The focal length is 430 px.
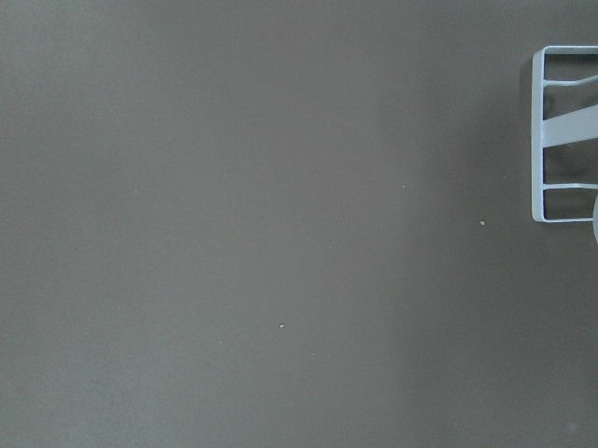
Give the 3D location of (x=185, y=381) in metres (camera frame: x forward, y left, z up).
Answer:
(0.354, 0.093, -0.126)

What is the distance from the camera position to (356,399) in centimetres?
35.4

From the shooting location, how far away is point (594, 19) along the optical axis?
332mm

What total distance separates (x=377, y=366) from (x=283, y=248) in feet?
0.400

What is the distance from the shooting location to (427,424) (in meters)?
0.355

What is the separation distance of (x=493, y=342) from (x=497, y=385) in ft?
0.121

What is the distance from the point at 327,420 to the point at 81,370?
205 mm

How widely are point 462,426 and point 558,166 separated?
8.74 inches

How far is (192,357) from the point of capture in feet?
1.157

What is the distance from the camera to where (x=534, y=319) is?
0.348 m

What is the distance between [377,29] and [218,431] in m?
0.345

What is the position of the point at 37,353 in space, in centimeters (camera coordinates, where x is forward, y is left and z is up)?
(35.3, 21.3, -10.3)

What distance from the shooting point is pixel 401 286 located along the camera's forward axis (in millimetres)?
347

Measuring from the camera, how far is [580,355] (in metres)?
0.350

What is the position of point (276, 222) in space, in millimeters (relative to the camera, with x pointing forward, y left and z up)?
(344, 19, 3)

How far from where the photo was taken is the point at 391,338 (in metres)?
0.350

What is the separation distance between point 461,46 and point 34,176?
13.74 inches

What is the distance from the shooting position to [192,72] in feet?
1.104
